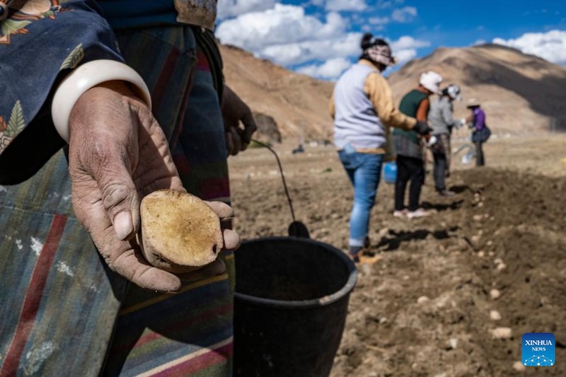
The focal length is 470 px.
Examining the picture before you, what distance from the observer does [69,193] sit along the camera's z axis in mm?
911

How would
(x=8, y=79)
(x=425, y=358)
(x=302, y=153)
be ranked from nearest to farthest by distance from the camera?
(x=8, y=79)
(x=425, y=358)
(x=302, y=153)

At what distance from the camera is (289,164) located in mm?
11695

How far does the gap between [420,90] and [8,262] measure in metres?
4.83

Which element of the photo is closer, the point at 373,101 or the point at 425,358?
the point at 425,358

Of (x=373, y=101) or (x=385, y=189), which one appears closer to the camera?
(x=373, y=101)

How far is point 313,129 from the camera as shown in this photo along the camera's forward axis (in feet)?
109

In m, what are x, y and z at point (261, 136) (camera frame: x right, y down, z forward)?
(-1.09, -2.60, 23.81)

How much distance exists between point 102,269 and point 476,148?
936 centimetres

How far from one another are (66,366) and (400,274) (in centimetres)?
314

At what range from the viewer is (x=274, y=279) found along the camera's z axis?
229 cm

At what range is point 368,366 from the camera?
8.38ft

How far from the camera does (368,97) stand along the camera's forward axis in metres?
3.63

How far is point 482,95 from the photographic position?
184 feet

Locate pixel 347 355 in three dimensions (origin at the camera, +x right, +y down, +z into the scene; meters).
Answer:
(0.37, 0.94, 2.68)

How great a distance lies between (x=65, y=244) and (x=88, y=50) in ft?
1.21

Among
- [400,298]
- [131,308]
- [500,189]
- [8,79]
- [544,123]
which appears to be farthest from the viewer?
[544,123]

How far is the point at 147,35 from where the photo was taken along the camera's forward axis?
1076 millimetres

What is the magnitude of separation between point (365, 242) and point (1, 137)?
346cm

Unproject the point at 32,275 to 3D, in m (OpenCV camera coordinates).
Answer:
(-0.48, 0.17, 0.90)

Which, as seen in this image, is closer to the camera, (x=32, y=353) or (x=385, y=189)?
(x=32, y=353)

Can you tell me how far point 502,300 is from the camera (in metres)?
3.17

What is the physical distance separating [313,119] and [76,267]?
3603cm
